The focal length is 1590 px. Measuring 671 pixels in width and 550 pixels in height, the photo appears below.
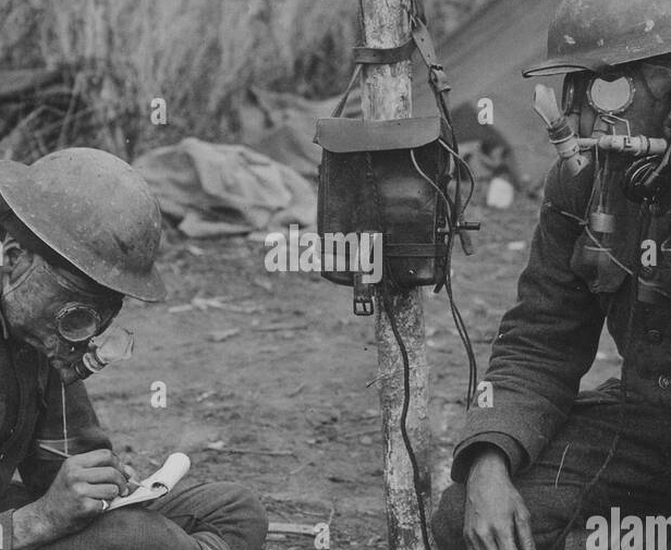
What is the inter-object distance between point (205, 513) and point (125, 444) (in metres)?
1.32

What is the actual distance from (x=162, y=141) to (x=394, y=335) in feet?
14.3

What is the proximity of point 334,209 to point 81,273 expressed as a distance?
27.1 inches

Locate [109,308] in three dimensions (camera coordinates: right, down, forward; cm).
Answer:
(-50, 7, 351)

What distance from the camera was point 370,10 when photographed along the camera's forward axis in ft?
12.7

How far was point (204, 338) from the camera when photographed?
6449mm

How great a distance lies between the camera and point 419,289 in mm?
4010

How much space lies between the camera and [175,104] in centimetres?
848

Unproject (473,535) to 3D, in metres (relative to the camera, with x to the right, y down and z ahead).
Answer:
(0.32, 0.61, 3.70)

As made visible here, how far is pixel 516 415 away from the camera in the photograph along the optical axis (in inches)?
150

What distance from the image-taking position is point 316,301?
22.6 feet

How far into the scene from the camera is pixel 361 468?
5267 mm

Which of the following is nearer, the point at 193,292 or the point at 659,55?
the point at 659,55

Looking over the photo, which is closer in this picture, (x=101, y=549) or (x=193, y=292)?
(x=101, y=549)

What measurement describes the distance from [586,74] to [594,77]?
0.02 meters

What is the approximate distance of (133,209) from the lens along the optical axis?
11.5 ft

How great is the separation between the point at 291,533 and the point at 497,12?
4.97m

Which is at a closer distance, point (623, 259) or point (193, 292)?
point (623, 259)

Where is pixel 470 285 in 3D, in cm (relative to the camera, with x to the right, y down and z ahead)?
(60, 5, 709)

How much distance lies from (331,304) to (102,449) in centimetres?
311

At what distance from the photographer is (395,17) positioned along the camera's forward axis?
12.6ft
